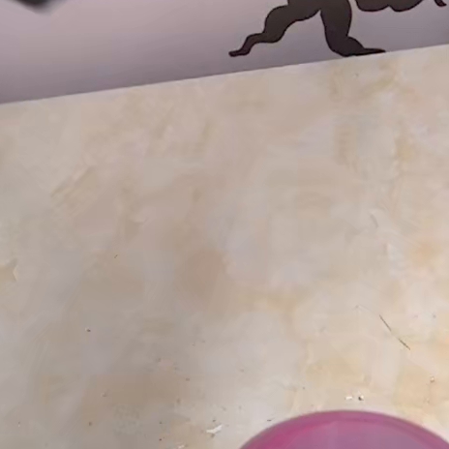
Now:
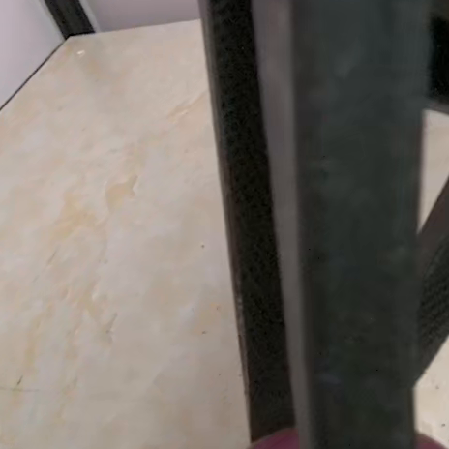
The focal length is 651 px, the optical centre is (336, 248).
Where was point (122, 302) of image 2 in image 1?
[1, 396]
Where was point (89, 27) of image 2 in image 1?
out of view
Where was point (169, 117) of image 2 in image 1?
[53, 195]
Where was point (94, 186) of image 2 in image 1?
out of view
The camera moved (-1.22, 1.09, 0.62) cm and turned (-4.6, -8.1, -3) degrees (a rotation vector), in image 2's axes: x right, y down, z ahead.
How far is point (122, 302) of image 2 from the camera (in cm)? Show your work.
Same point in image 1: (1, 396)
Lens distortion: small, but non-square pixels can throw off triangulation
Estimated depth ≈ 45.5 cm
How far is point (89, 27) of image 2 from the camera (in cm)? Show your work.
Same point in image 1: out of view, so can't triangulate
Estimated depth ≈ 86.8 cm
